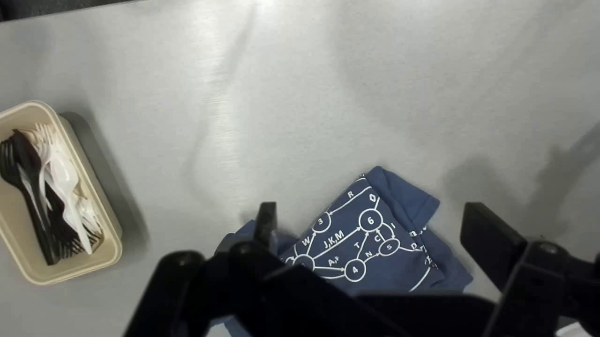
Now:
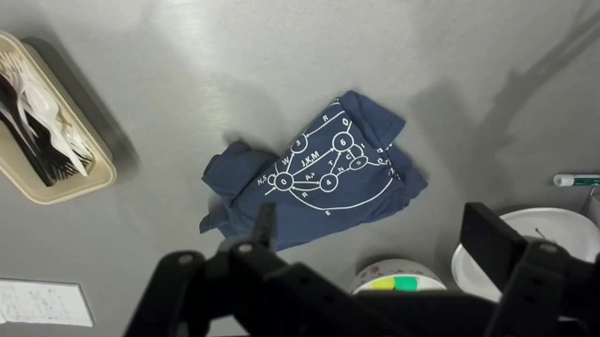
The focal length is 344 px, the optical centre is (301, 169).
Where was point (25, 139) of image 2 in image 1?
[38, 212]
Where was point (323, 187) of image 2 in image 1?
[349, 275]
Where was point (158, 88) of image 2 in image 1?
[179, 162]
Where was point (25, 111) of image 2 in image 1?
[45, 182]
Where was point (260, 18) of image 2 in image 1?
[285, 95]
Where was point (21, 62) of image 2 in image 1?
[53, 135]
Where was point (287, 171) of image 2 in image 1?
[307, 253]
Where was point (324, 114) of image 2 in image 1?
[349, 190]
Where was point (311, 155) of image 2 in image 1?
[335, 235]
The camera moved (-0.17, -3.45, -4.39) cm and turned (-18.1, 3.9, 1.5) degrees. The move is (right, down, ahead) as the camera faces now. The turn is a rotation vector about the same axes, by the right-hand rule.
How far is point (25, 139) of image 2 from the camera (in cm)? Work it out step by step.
In image 1: (38, 212)
Lens distortion: small
With the camera's turn undone = (38, 212) rotated by (18.1, -3.9, -1.5) degrees = (-4, 109)
Parallax in y = 109 - 139 = -30 px
Pixels from centre = 109 - 169 = -60 px
Depth = (focal length × move down - pixels from centre × move ahead) / parallax = (344 × (-3.45) - (-60) × (-4.39)) / (-30) = (-1186.8 - 263.4) / (-30) = -1450.2 / (-30) = 48.3 cm
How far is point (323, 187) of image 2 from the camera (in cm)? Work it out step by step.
In image 1: (349, 275)
Lens distortion: small
With the camera's turn undone = (349, 275) rotated by (18.1, -3.9, -1.5) degrees = (325, 162)
Parallax in y = 162 - 187 = -25 px
Pixels from centre = 162 - 169 = -7 px
Depth = (focal length × move down - pixels from centre × move ahead) / parallax = (344 × (-3.45) - (-7) × (-4.39)) / (-25) = (-1186.8 - 30.73) / (-25) = -1217.53 / (-25) = 48.7 cm
